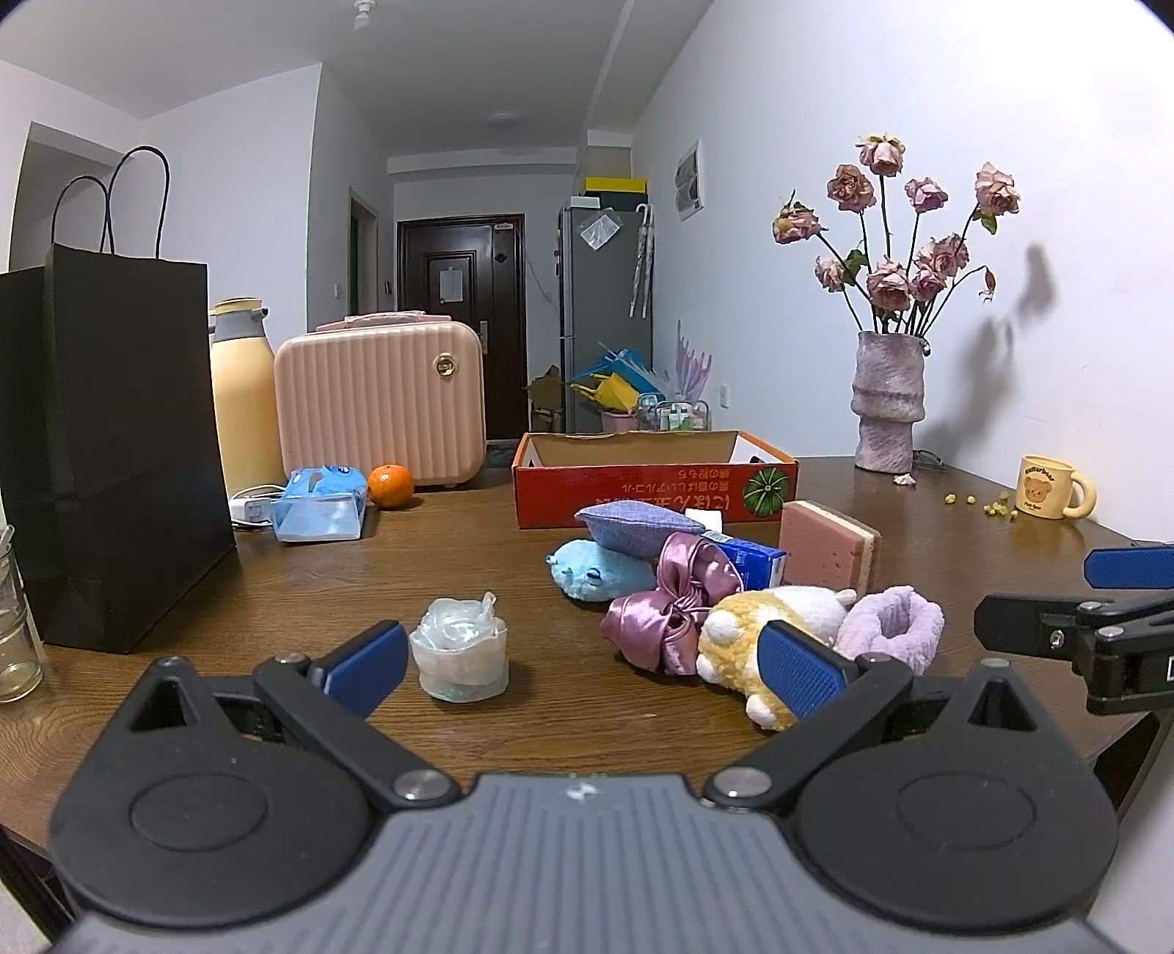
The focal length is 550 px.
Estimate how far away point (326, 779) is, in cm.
5.5
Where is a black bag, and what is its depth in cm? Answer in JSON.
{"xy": [111, 481], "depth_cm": 32.0}
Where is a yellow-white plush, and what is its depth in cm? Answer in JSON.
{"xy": [727, 650], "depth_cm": 30.1}
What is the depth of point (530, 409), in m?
5.015
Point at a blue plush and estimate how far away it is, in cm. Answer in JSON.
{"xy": [593, 574], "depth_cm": 41.5}
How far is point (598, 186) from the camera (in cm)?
313.9
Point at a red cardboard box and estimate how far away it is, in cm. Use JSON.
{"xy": [731, 472], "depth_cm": 60.5}
